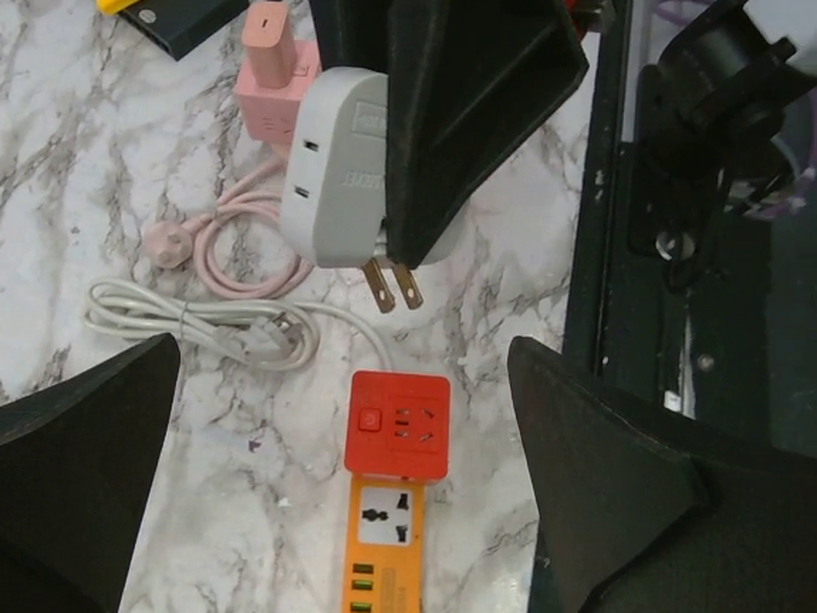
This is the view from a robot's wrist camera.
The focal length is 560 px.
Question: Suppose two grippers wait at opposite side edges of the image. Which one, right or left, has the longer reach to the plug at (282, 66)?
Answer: Right.

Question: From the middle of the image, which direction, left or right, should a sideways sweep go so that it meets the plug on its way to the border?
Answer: Left.

